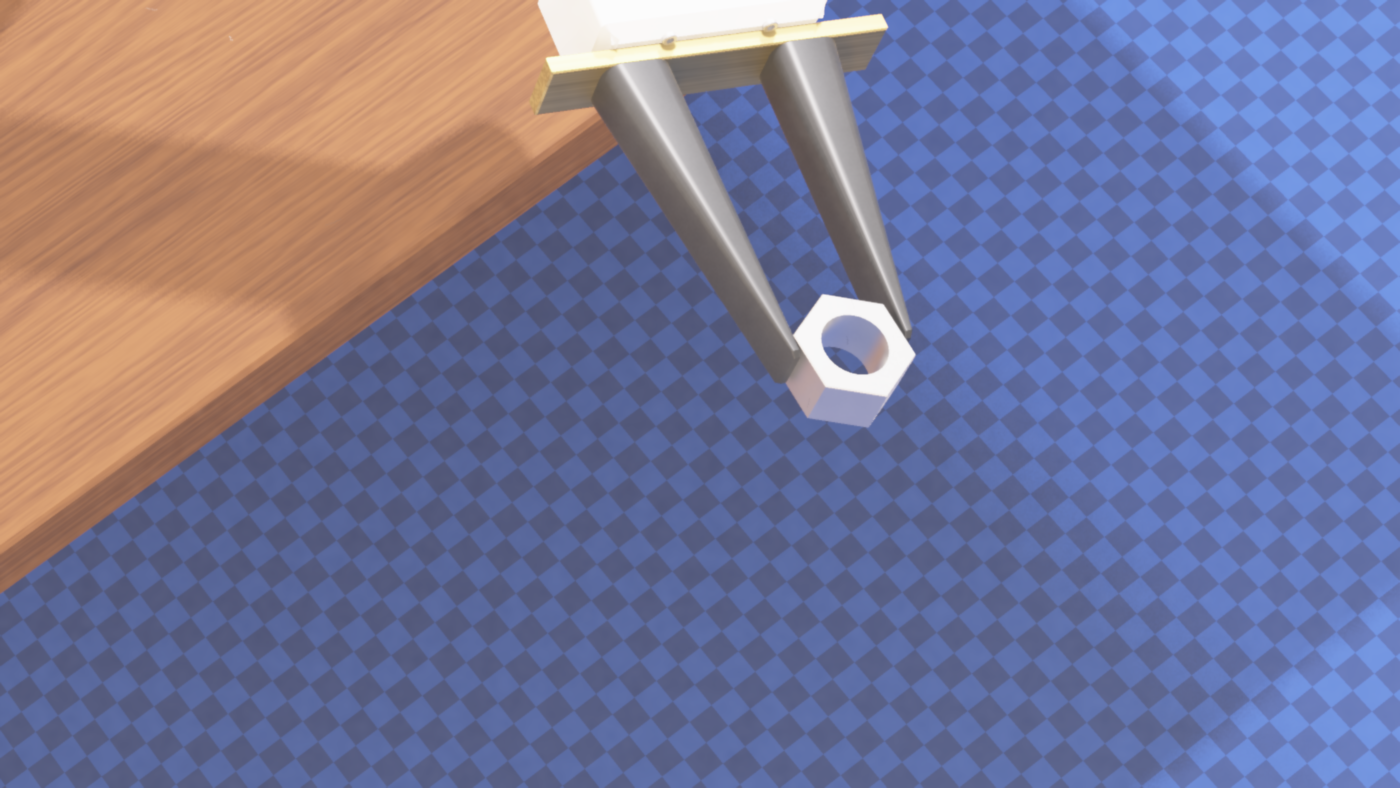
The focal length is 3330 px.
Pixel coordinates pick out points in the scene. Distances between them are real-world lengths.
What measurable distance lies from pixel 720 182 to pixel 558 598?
2.921ft

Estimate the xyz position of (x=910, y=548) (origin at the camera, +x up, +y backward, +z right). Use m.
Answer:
(-0.085, -1.829, 0.116)

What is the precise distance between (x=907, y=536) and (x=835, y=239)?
853 millimetres

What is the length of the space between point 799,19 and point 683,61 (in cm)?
4.1

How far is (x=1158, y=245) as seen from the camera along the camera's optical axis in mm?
1884

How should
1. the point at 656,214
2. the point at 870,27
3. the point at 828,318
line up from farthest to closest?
the point at 656,214 → the point at 870,27 → the point at 828,318

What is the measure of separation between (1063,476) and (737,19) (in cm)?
87.1

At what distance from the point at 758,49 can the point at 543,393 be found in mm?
897

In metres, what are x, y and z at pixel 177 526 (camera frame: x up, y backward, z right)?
(-0.075, -1.882, -0.295)

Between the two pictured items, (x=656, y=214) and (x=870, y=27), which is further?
(x=656, y=214)

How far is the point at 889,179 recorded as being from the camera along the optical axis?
1919mm

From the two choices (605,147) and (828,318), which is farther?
(605,147)

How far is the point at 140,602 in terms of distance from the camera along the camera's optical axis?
1.866 m

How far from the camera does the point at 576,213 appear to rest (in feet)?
6.338

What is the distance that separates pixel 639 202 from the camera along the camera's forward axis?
193.0cm

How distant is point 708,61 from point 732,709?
0.849 meters

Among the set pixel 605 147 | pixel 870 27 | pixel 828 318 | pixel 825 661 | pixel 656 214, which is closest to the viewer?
pixel 828 318

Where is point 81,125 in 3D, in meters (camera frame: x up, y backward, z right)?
(0.101, -1.251, -0.232)

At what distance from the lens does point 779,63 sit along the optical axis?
3.299 ft

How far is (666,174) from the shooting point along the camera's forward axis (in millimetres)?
972

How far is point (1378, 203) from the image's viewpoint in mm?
1879

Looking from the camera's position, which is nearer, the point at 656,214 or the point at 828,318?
the point at 828,318

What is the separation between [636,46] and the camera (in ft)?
3.243
